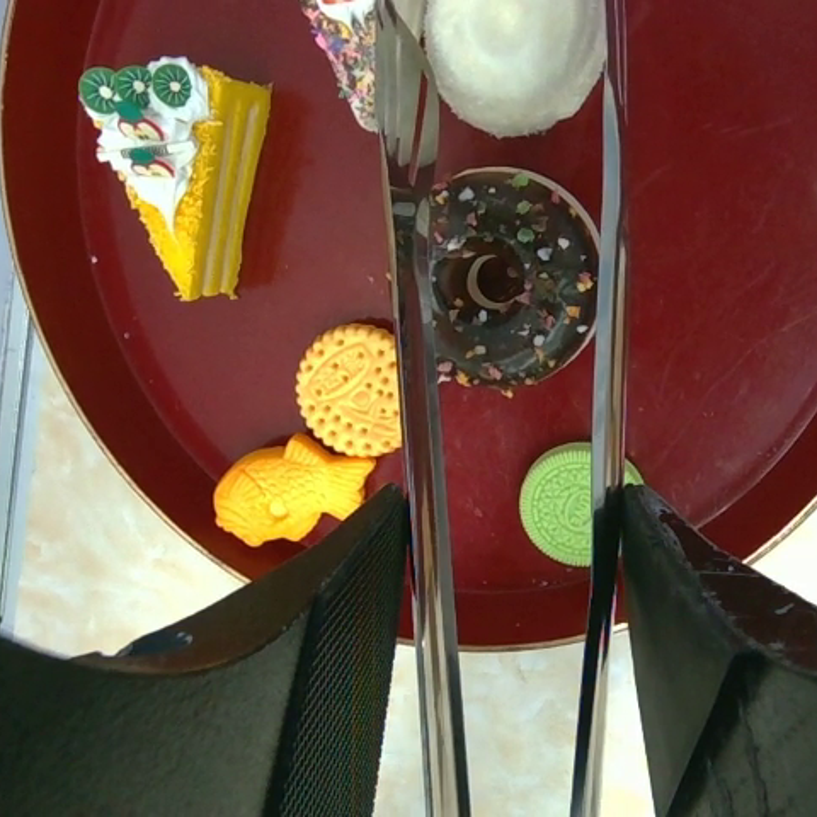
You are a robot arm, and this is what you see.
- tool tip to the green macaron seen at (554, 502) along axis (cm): 5.9
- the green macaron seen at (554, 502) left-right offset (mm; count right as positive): 14
